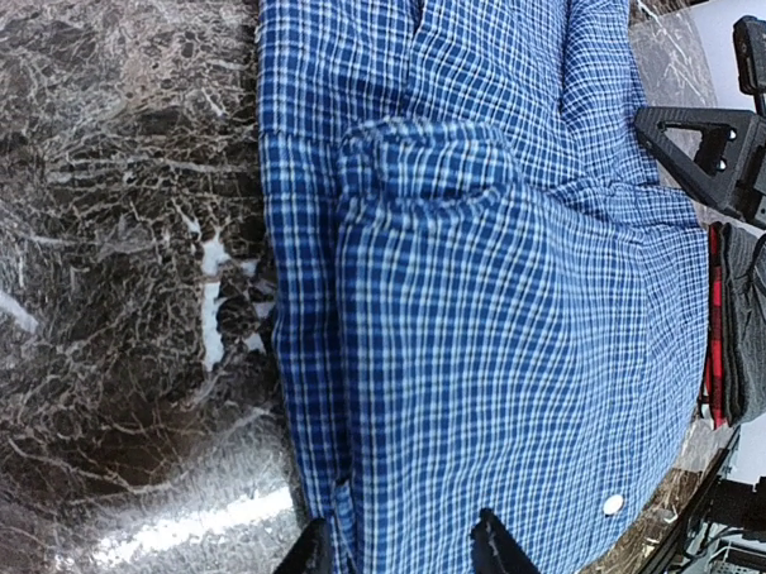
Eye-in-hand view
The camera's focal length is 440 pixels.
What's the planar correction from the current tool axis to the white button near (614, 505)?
Right: 4.9 in, down: 4.1 in.
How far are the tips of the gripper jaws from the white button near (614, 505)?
7.3 in.
